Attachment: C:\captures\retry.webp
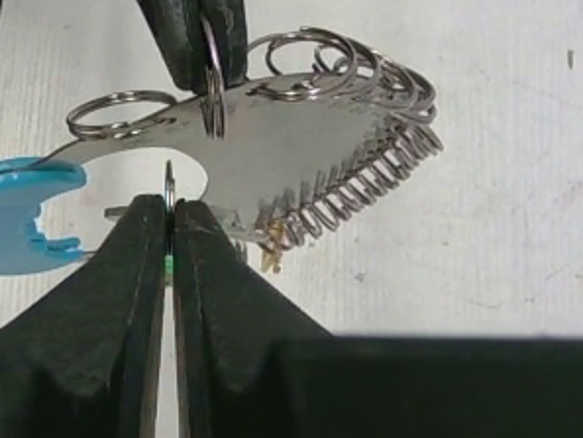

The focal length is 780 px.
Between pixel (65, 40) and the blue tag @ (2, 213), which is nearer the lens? the blue tag @ (2, 213)
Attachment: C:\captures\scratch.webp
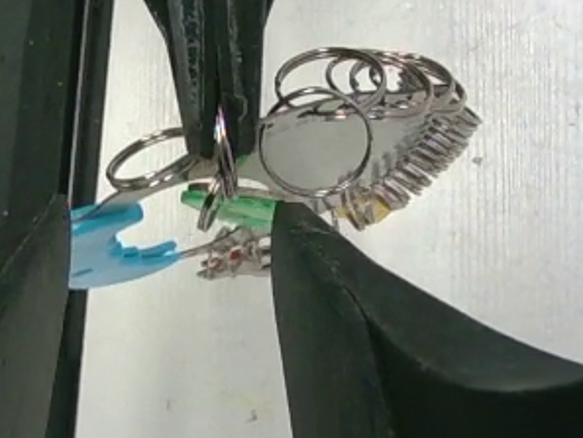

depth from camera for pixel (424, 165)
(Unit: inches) 7.3 inches
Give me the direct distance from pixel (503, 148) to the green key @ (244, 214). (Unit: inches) 11.8 inches
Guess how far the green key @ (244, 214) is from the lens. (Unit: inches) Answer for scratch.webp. 6.6 inches
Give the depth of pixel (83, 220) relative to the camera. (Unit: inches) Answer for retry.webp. 16.8 inches
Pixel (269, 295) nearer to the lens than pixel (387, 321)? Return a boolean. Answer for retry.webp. true
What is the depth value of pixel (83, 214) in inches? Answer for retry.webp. 16.9 inches
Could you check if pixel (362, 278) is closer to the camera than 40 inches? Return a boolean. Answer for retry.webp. true
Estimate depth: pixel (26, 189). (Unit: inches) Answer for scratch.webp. 18.8 inches
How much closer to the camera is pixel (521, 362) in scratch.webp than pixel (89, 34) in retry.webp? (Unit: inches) 14.5 inches
